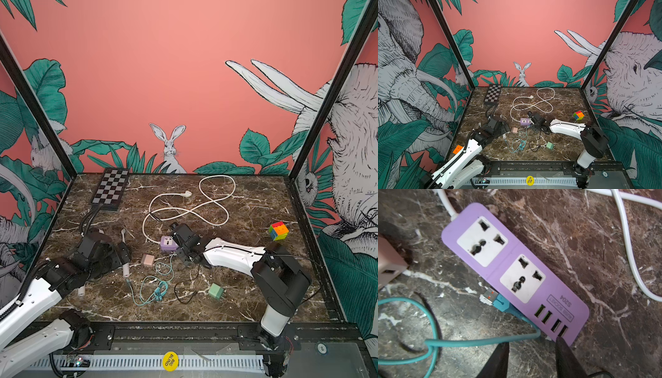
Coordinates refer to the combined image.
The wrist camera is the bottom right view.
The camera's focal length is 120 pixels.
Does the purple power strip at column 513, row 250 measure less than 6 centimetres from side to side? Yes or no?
Yes.
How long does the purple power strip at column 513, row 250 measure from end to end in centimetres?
Around 15.8 centimetres.
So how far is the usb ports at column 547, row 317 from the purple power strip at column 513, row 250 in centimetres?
Around 7.1 centimetres.
